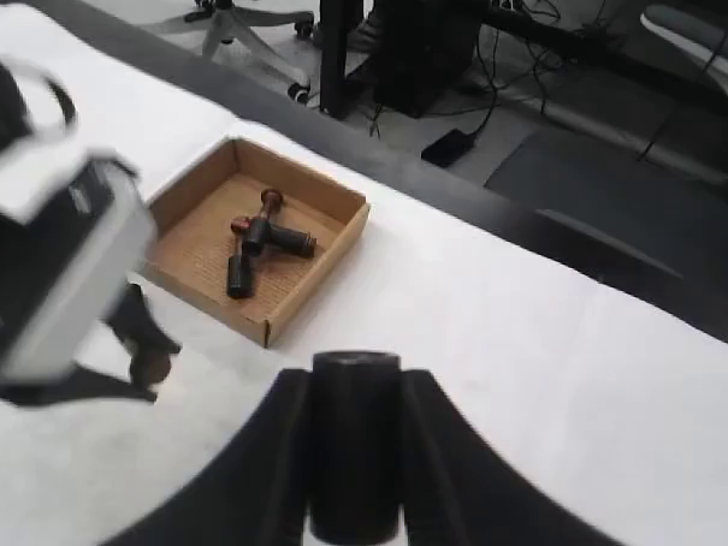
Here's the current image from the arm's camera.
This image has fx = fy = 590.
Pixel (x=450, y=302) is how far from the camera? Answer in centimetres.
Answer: Somewhere near 50.5 cm.
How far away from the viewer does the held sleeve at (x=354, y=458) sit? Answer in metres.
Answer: Close to 0.105 m.
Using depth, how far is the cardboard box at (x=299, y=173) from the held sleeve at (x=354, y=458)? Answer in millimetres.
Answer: My estimate is 450 mm.
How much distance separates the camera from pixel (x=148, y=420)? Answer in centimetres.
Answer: The depth is 41.4 cm.
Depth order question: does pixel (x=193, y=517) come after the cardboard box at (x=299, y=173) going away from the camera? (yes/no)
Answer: no
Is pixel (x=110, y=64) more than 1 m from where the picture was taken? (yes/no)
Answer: no
